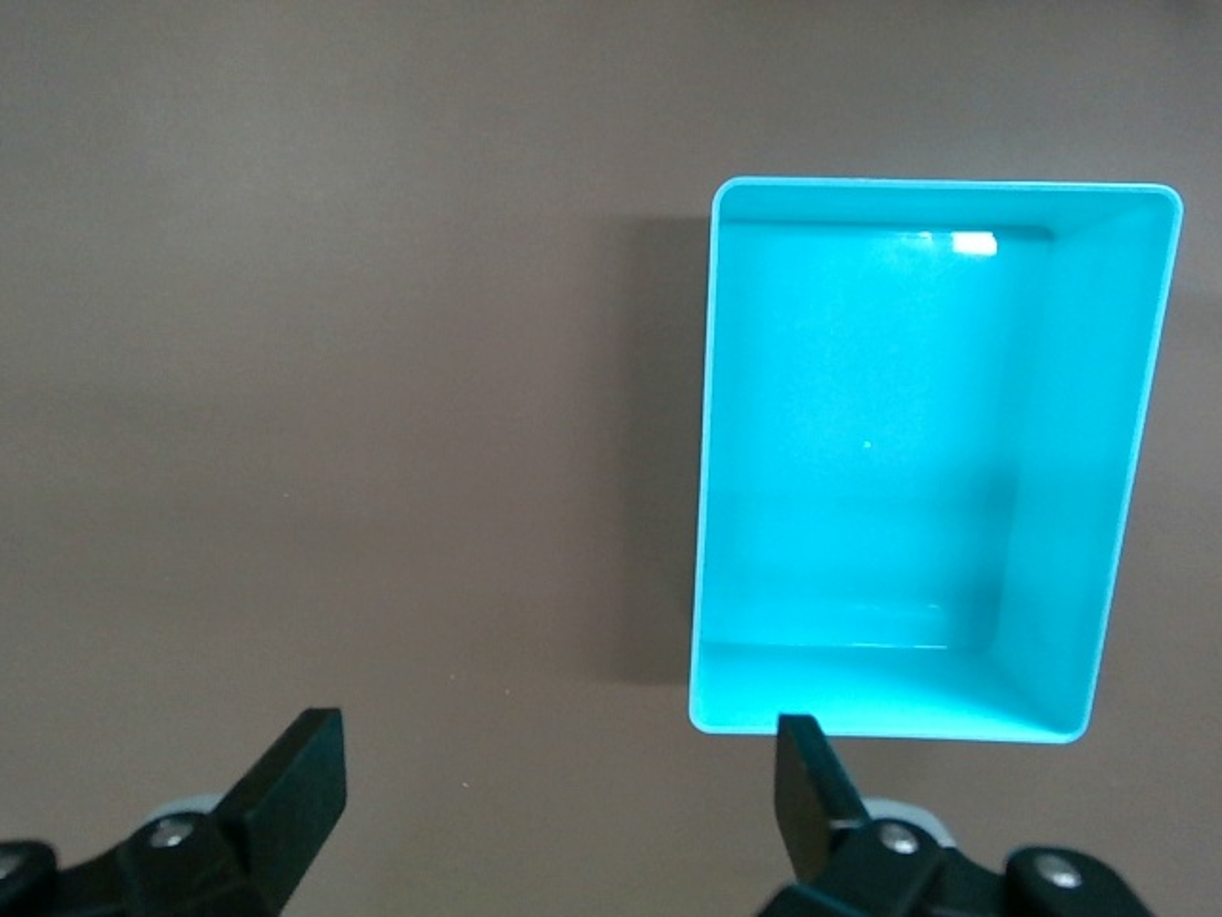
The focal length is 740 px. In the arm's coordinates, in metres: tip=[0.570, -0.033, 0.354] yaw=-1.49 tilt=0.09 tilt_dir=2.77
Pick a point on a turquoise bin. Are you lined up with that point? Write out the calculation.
Turquoise bin: pixel (930, 354)
Where the gripper would land: (615, 447)
Error right in the image: about 0.210 m
Error up in the image: about 0.062 m
Image right, in the arm's axes = (cos(yaw), sin(yaw)) = (cos(-1.49), sin(-1.49)) = (0.081, -0.997)
Image up, in the arm's axes = (-sin(yaw), cos(yaw)) = (0.997, 0.081)
Move = error right * image right + error up * image up = 0.210 * (0.081, -0.997) + 0.062 * (0.997, 0.081) = (0.079, -0.204) m
Goal = tip + move = (0.570, -0.033) + (0.079, -0.204) = (0.649, -0.237) m
Length of the move = sqrt(0.079^2 + (-0.204)^2) = 0.219 m
Lined up (within 0.02 m)? 0.219 >= 0.02, so no
